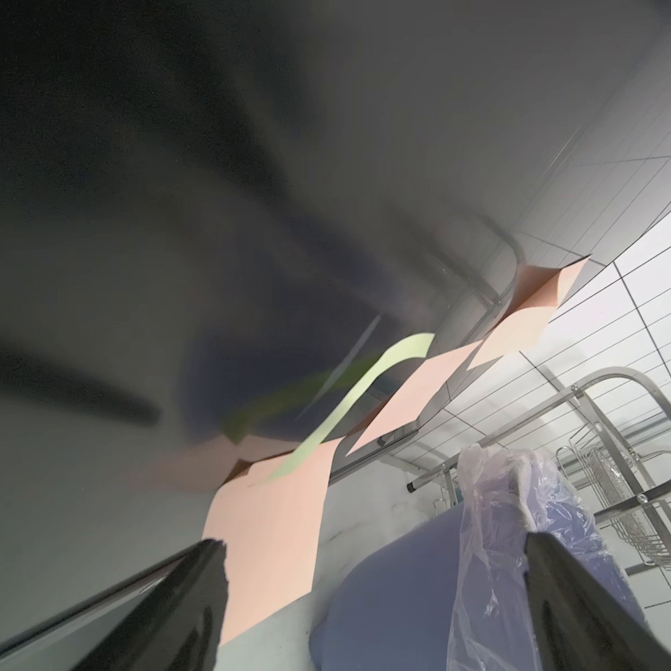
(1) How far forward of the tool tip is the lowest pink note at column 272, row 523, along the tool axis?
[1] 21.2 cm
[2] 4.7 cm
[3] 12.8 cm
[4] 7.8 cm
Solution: 2
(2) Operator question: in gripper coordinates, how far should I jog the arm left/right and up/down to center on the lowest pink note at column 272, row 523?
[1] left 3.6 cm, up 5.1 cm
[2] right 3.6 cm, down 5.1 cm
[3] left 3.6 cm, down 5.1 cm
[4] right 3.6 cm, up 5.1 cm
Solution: 3
